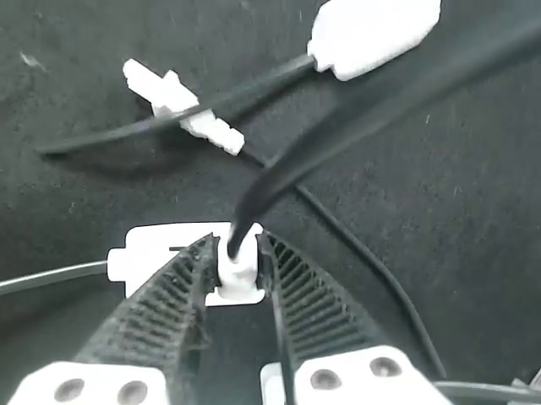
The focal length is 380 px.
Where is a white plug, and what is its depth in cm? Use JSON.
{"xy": [357, 34], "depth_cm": 16.1}
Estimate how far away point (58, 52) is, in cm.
16.5
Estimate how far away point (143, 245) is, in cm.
13.3
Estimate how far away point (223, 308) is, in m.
0.153
